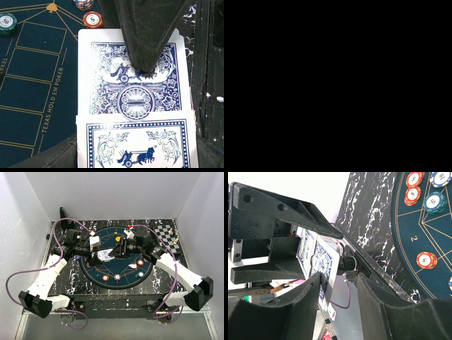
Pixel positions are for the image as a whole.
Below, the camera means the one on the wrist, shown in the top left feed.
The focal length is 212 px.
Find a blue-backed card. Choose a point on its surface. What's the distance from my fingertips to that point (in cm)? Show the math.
Where the fingertips would meet: at (138, 135), depth ≈ 14.9 cm
Blue-backed card: at (134, 94), depth ≈ 12.1 cm
Forward = object depth - fingertip depth = 12.1 - 14.9 = -2.8 cm
Right of the fingertips ≈ -0.2 cm
Down from the fingertips ≈ -2.7 cm
Total distance = √(forward² + right² + down²) = √((-2.8)² + (-0.2)² + (-2.7)²) = 3.9 cm
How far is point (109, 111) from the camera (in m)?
0.118
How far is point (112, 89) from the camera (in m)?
0.121
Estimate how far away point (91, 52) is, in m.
0.125
